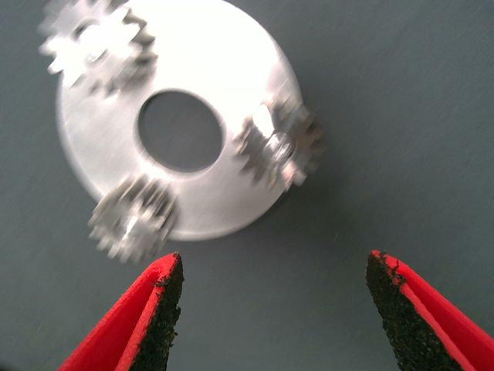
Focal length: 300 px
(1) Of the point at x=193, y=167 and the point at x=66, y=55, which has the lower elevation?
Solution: The point at x=193, y=167
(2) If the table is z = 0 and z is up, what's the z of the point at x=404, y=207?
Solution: 0.000 m
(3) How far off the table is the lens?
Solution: 0.167 m
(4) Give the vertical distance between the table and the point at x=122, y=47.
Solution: 0.034 m
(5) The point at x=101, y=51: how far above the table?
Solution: 0.034 m
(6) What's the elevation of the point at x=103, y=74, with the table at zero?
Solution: 0.034 m
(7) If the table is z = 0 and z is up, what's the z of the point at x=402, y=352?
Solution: 0.113 m
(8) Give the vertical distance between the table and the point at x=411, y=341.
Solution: 0.116 m
